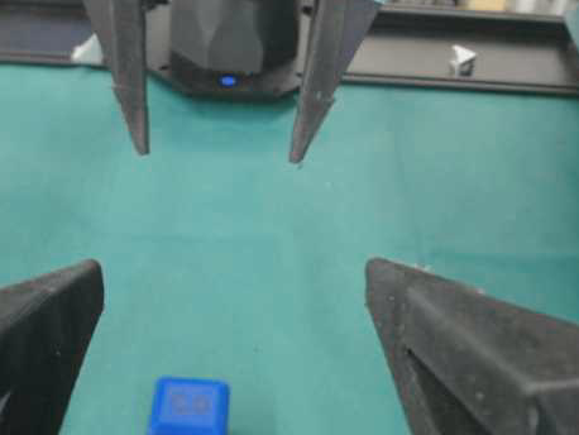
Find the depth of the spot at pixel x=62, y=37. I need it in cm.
78.4

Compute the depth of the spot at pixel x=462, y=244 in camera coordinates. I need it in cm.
61.1

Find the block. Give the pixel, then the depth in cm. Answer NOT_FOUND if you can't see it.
x=187, y=428, 39.9 cm

